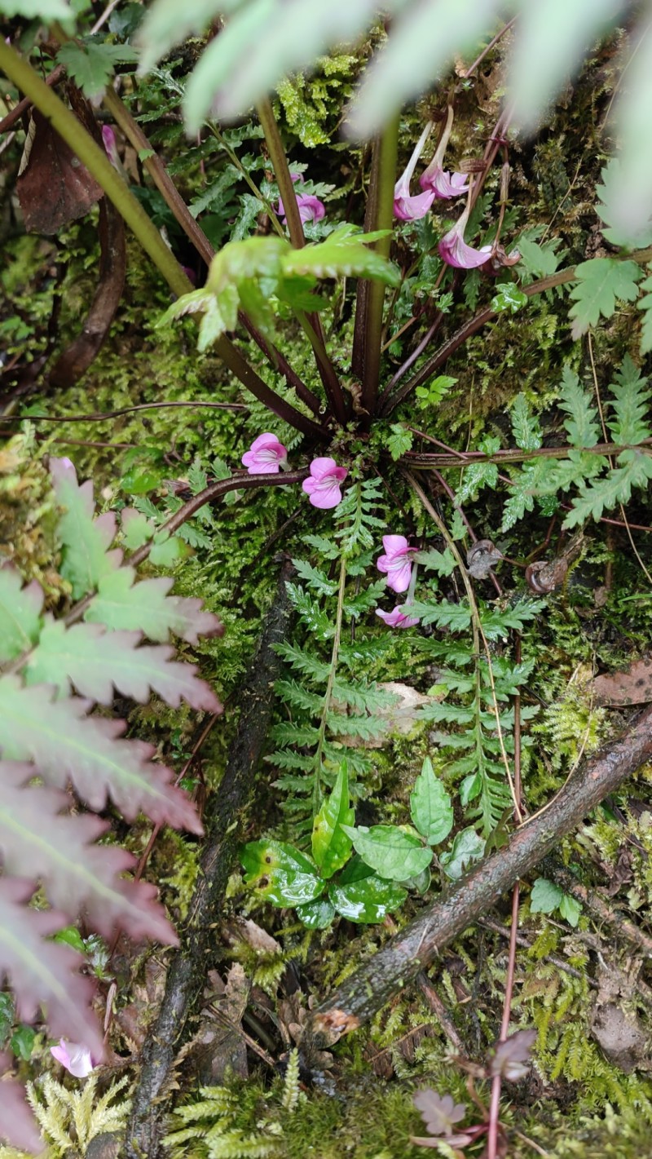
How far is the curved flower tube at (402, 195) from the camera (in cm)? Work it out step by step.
Edges: (424, 128), (424, 216)
Actual size ≈ 2.9 cm
Size in pixels = 216 - 128 = 88 px
Focal length ≈ 1170 px
Distance = focal length · actual size / size in pixels = 1170 · 2.9 / 88 = 38.6 cm
